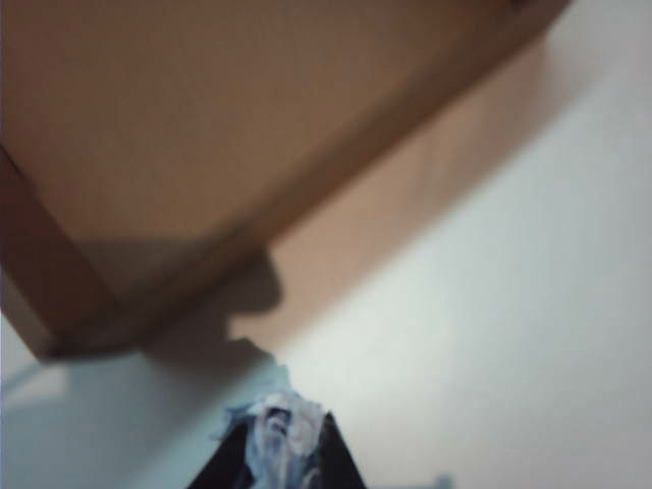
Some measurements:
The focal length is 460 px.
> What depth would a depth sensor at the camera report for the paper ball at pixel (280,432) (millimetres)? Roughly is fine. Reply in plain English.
Depth: 95 mm.
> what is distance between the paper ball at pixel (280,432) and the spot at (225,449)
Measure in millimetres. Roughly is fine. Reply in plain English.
Roughly 15 mm.
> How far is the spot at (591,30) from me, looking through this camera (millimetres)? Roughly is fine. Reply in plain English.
About 195 mm from the camera.
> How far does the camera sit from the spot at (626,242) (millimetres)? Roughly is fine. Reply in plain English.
185 mm or so.
